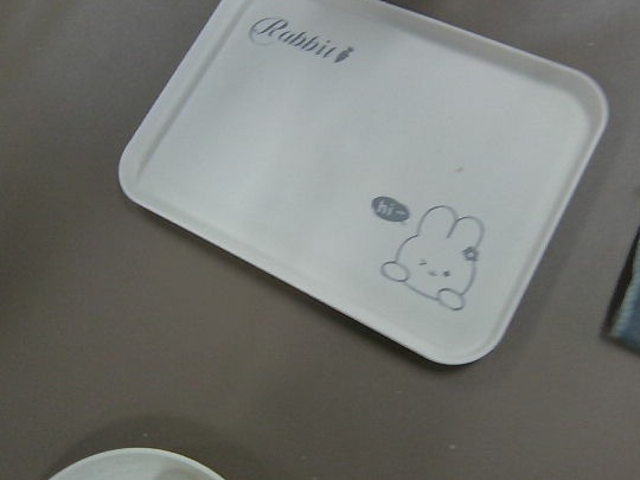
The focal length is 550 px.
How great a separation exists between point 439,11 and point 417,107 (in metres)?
0.08

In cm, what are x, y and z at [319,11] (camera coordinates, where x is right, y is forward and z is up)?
(0.0, 44.2, 18.4)

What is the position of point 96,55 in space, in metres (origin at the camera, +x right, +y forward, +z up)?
(-0.190, 0.473, 0.158)

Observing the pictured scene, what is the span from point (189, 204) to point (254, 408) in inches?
6.20

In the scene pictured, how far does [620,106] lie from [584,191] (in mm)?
69

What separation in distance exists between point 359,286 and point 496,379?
106 millimetres

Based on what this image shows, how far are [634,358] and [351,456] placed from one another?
0.19 m

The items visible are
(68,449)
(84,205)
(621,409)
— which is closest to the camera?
(621,409)

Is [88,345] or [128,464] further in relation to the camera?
[88,345]

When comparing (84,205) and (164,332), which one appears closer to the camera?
(164,332)

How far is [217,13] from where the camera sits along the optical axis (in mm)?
457

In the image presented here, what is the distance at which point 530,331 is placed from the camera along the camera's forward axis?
34.7cm

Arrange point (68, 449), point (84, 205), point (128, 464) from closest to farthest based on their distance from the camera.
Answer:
point (128, 464) < point (68, 449) < point (84, 205)

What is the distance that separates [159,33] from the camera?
46.7 centimetres

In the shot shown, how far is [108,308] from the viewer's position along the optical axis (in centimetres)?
40.6

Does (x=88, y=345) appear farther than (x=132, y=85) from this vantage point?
No

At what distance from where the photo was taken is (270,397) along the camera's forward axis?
36.6 cm

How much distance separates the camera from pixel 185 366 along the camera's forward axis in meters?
0.38

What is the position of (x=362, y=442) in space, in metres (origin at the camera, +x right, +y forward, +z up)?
(0.027, 0.347, -0.129)

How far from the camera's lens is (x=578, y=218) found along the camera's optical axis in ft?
1.18

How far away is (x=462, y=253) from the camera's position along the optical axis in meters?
0.37

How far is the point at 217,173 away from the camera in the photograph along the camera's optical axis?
0.42 m

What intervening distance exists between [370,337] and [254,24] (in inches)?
10.64
